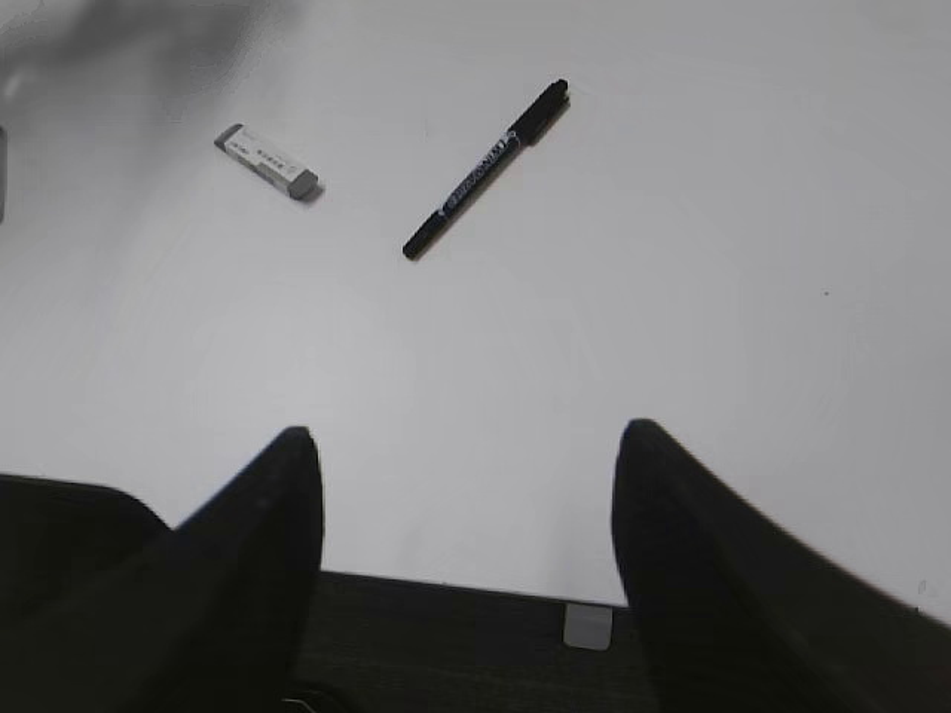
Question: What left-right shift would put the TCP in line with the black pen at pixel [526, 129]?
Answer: right: 0.035 meters

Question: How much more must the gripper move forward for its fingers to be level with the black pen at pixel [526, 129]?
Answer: 0.300 meters

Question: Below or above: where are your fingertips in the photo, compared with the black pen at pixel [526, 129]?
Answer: below

